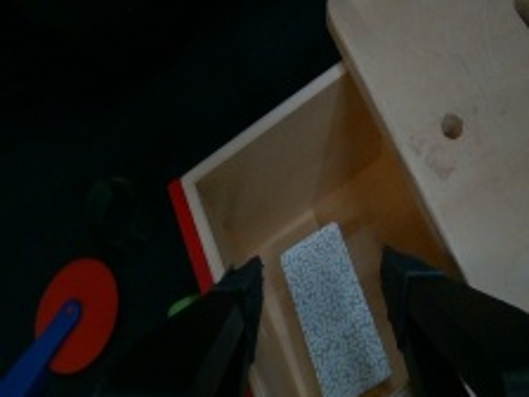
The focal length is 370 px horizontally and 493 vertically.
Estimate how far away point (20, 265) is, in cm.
27.0
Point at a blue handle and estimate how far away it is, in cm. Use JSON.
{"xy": [36, 362], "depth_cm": 23.7}
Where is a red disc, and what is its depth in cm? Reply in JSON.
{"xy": [83, 306], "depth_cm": 25.2}
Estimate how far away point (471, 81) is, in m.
0.158
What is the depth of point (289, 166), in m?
0.212
